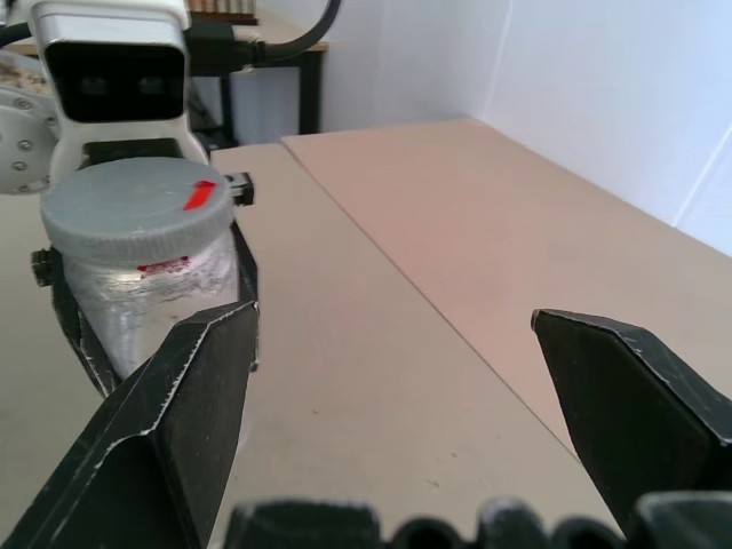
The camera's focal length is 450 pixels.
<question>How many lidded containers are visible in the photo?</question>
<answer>There is one lidded container visible.</answer>
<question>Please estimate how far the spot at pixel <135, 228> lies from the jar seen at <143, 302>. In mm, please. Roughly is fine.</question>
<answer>About 21 mm, straight-line.</answer>
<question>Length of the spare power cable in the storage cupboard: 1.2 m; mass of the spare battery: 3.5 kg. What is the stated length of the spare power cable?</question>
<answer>1.2 m</answer>
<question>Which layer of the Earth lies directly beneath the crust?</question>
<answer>The mantle</answer>
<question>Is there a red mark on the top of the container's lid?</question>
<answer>Yes, there is a red mark on top of the lid.</answer>
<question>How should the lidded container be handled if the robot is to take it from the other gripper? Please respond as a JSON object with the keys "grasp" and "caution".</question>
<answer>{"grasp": "Close the jaws gently around an exposed part of the container and keep it upright.", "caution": "Avoid striking the other gripper, and confirm a secure hold before it releases."}</answer>
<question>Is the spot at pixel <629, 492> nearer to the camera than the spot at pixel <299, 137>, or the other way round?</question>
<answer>The spot at pixel <629, 492> is closer to the camera.</answer>
